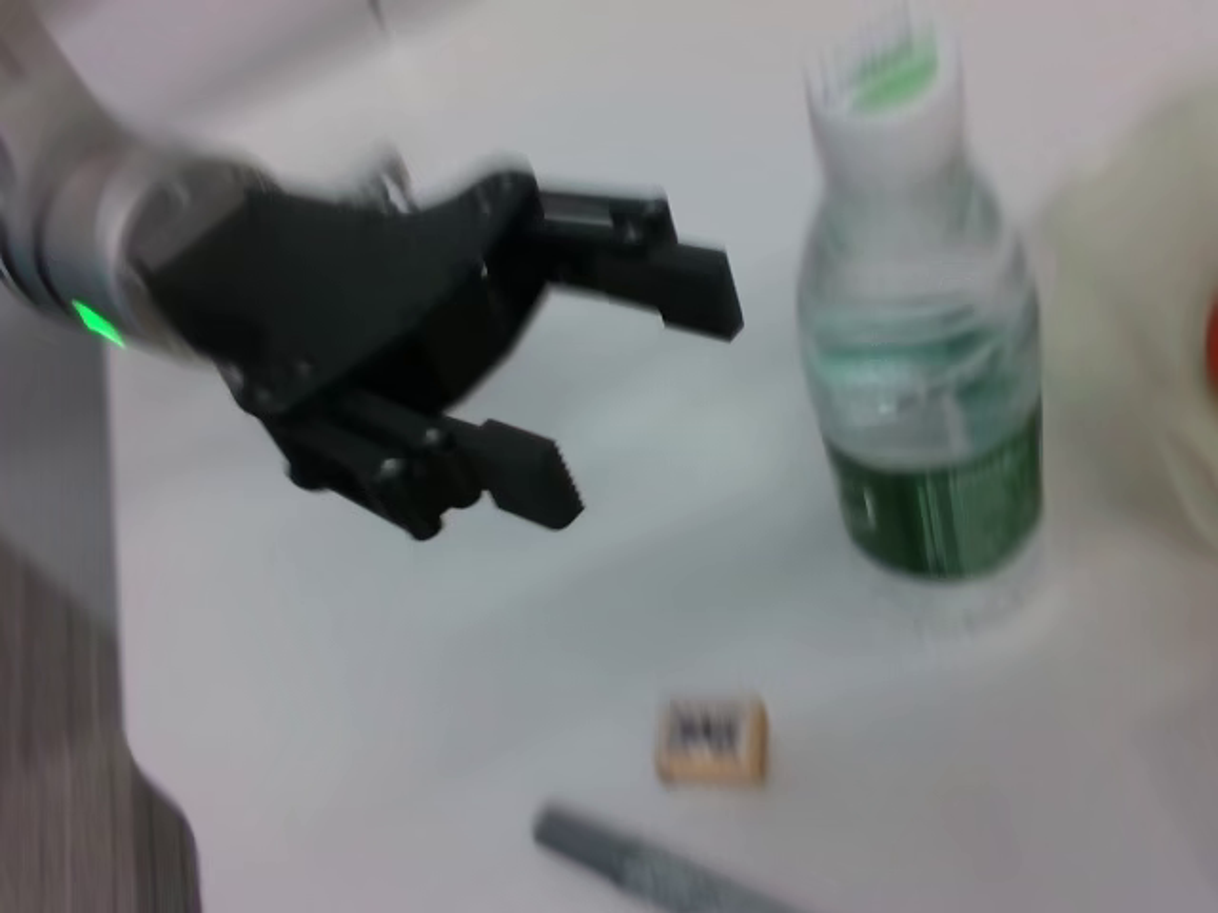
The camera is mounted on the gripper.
* **the eraser at (712, 740) width (real):** 3.2cm.
* **depth of the eraser at (712, 740):** 34.8cm.
